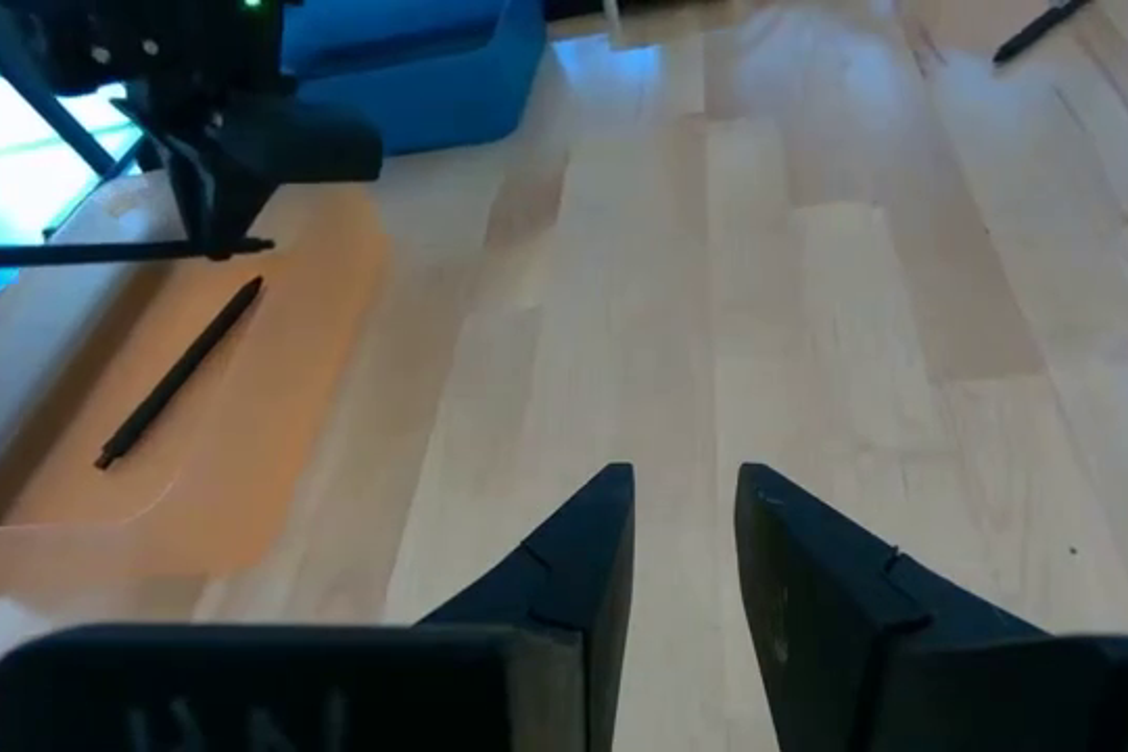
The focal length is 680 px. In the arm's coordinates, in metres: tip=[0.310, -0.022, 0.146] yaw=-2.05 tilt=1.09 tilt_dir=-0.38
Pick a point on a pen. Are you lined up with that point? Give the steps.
Pen: pixel (149, 408)
Where the gripper would land if lowered straight down: (745, 747)
Error right in the image ≈ -0.312 m
Error up in the image ≈ 0.183 m
Image right, in the arm's axes = (cos(yaw), sin(yaw)) = (cos(-2.05), sin(-2.05)) = (-0.461, -0.887)
Image up, in the arm's axes = (-sin(yaw), cos(yaw)) = (0.887, -0.461)
Move = error right × image right + error up × image up = -0.312 × (-0.461, -0.887) + 0.183 × (0.887, -0.461) = (0.306, 0.192) m
Target = tip + move = (0.310, -0.022) + (0.306, 0.192) = (0.616, 0.170) m
Length of the move = √(0.306² + 0.192²) = 0.361 m
Lined up (within 0.02 m)? 0.361 ≥ 0.02, so no
